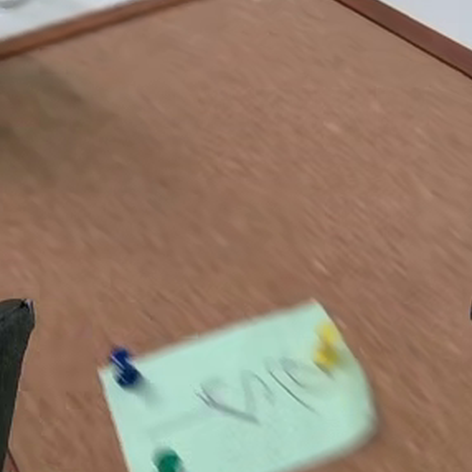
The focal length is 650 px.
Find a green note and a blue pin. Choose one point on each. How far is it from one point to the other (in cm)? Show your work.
Green note: pixel (236, 398), depth ~ 19.2 cm
Blue pin: pixel (126, 375), depth ~ 19.4 cm
Offset across the image ~ 3.4 cm
Depth offset = 19.4 - 19.2 = 0.2 cm
Total distance = sqrt(offset across the image**2 + depth offset**2) = sqrt(3.4**2 + 0.2**2) = 3.4 cm
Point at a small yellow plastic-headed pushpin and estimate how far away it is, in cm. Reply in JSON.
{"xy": [327, 350], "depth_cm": 20.1}
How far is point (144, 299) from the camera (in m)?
0.220
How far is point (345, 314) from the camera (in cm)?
21.2
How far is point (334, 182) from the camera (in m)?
0.259
